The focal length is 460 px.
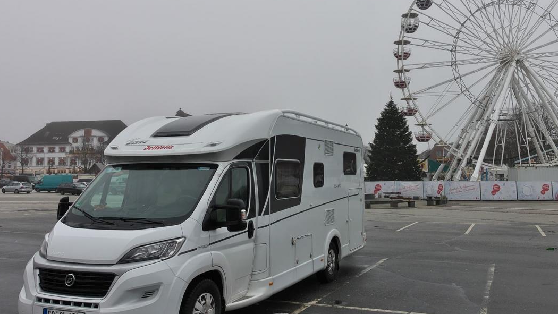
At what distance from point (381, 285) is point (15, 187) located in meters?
54.7

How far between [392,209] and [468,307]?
21.8 m

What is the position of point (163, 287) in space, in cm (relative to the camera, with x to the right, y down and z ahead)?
(-107, 122, 444)

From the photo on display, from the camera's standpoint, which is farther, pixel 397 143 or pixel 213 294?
pixel 397 143

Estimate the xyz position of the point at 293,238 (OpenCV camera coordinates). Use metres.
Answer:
(0.20, 1.15, 6.56)

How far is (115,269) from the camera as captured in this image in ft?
14.3

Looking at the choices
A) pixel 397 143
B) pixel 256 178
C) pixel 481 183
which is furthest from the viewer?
pixel 397 143

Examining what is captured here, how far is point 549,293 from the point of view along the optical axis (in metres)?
7.28

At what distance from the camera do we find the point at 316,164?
7488 mm

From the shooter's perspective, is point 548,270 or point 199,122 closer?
point 199,122

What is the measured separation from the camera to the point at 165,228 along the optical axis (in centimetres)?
467

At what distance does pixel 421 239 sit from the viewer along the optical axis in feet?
45.5

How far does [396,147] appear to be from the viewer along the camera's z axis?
48520mm

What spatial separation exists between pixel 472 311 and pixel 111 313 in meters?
4.70

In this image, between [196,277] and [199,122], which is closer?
[196,277]

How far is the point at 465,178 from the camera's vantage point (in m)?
44.1

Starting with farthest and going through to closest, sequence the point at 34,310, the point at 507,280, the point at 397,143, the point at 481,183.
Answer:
the point at 397,143
the point at 481,183
the point at 507,280
the point at 34,310

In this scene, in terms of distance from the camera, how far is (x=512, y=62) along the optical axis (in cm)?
3693

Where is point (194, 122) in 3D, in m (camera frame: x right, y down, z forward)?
(-1.08, -0.44, 5.99)

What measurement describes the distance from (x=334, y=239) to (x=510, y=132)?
71.1 meters

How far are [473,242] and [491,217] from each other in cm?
989

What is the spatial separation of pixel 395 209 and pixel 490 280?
65.3 ft

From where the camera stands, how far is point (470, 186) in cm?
3751
